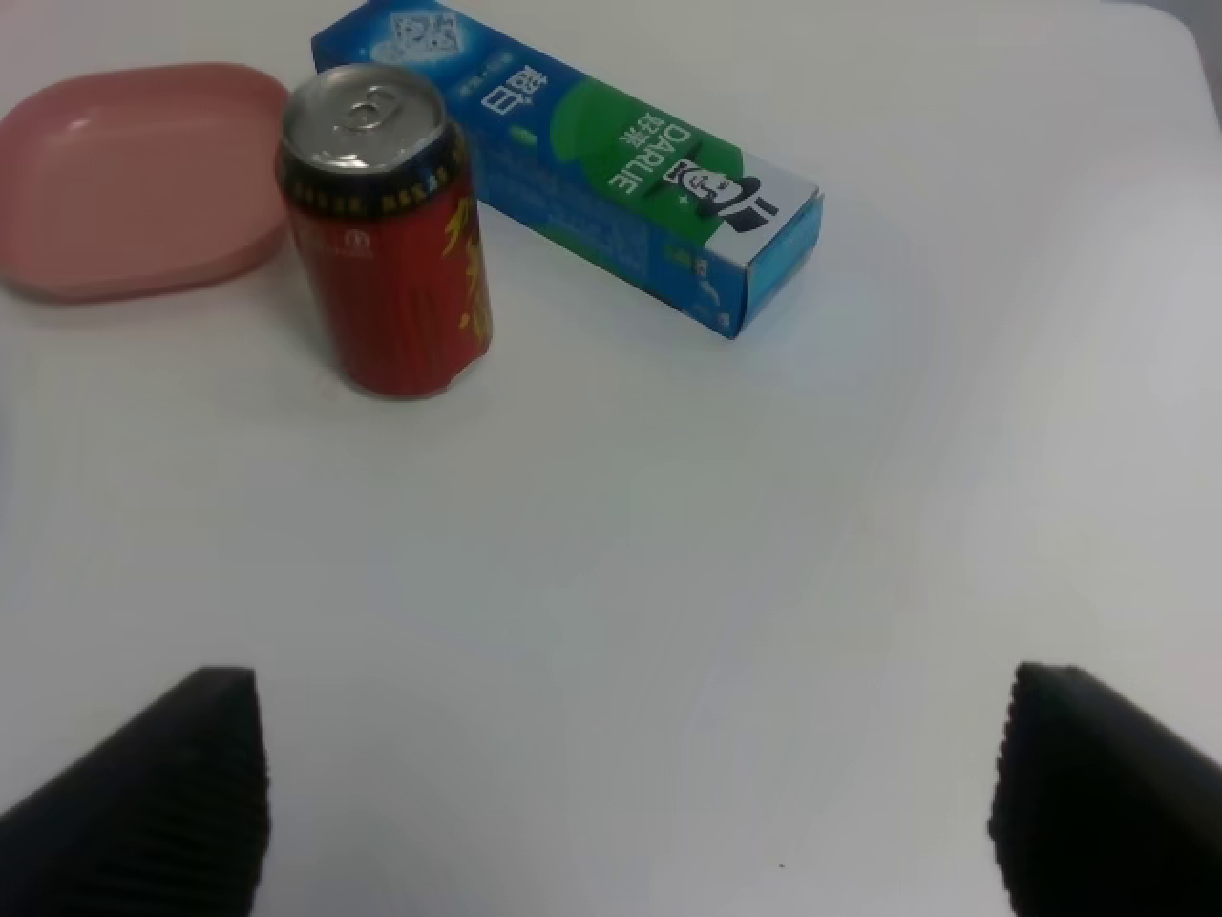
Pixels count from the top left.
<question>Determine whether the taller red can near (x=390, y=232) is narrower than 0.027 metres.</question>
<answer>nope</answer>
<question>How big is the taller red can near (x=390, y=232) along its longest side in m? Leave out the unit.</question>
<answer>0.125</answer>
